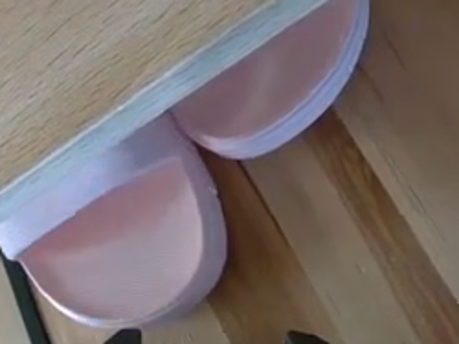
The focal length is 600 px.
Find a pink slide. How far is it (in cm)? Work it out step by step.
Location: (100, 280)
Opposite edges: (46, 299), (213, 184)
Apparent span = sqrt((213 - 46)**2 + (299 - 184)**2) = 203 px
Real span ~ 9.0 cm
Distance from the camera = focal length * real span / apparent span = 600 * 9.0 / 203 = 26.6 cm
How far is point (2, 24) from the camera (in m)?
0.146
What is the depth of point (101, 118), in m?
0.131
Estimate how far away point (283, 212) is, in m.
0.259
